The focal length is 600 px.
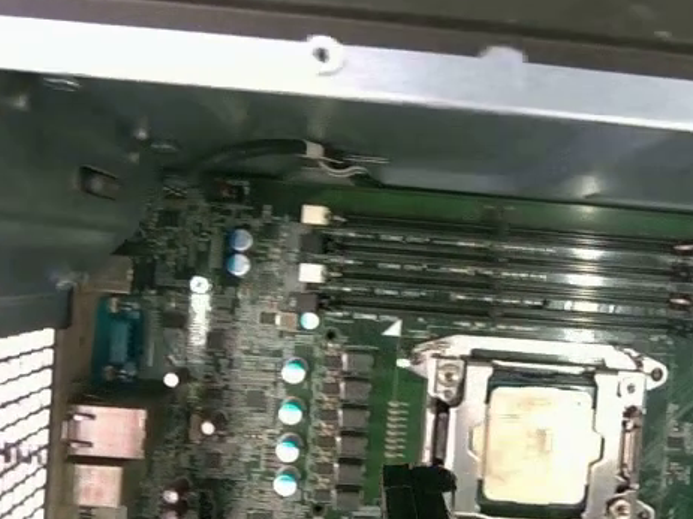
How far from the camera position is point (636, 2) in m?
0.073

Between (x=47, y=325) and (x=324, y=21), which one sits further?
(x=47, y=325)

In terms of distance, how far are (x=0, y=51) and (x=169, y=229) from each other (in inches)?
5.96

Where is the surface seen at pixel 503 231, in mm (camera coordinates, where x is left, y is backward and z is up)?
(-59, -222, 11)

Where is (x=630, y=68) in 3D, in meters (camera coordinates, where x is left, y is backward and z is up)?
(-0.036, -0.074, 0.024)

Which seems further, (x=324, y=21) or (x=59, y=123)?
(x=59, y=123)

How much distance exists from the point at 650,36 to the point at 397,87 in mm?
33

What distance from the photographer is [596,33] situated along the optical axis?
73mm

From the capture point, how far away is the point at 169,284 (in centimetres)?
22.4

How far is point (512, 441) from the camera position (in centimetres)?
21.6

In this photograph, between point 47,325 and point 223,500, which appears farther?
point 223,500

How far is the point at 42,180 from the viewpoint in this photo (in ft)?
0.389

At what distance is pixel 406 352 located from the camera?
0.223 meters

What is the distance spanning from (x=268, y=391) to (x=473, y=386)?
3.00 inches

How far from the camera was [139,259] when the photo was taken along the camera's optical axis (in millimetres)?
222

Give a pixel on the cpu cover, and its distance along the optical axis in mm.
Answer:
(629, 440), 217 mm

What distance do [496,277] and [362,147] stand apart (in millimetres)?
80

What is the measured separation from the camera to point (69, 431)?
0.195m
